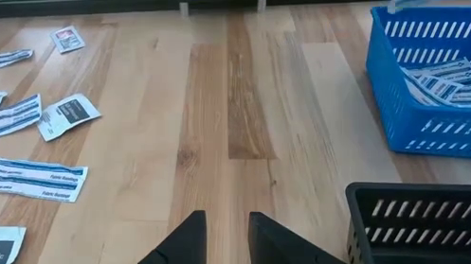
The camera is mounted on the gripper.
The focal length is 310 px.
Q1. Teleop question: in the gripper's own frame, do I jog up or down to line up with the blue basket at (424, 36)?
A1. The gripper should go up.

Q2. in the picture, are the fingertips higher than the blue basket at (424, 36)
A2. No.

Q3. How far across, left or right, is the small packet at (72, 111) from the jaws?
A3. 13.8 cm to the left or so.

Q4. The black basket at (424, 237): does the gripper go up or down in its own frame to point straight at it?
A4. You'd move down.

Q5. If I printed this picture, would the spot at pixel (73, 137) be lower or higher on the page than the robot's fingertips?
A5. In the picture, the spot at pixel (73, 137) appears higher than the robot's fingertips.

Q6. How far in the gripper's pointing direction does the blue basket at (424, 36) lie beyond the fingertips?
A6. Around 23.0 cm to go.

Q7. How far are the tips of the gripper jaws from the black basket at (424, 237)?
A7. That's about 15.2 cm.

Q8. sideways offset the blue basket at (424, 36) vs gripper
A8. Approximately 21.0 cm to the right.

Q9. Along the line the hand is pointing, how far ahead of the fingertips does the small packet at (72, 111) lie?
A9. 21.4 cm in the pointing direction.

